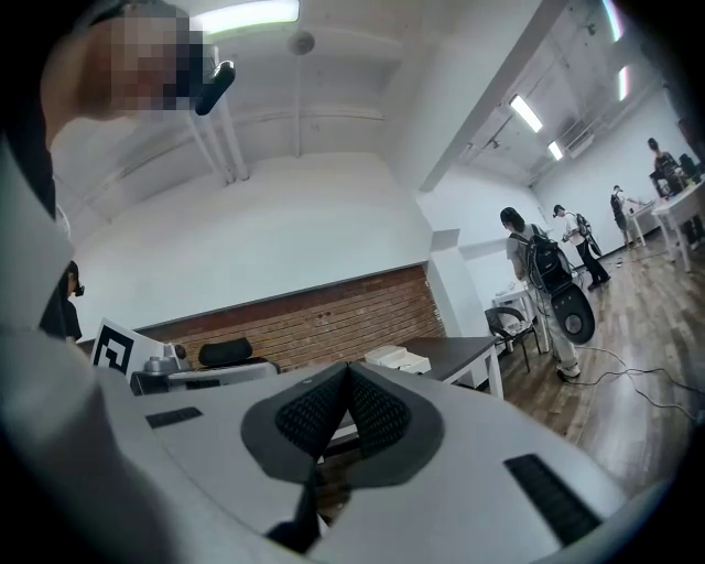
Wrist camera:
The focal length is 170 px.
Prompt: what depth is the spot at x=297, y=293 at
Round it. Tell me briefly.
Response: Looks like 1.4 m.

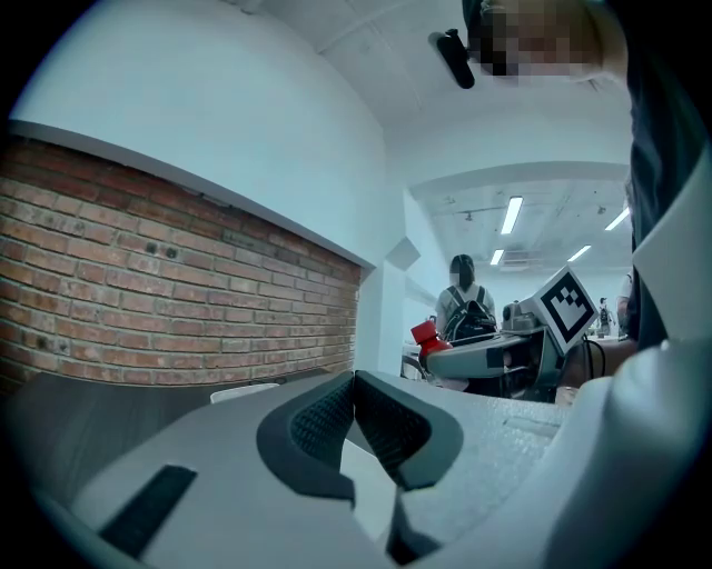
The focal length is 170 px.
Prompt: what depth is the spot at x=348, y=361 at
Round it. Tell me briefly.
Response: Looks like 1.1 m.

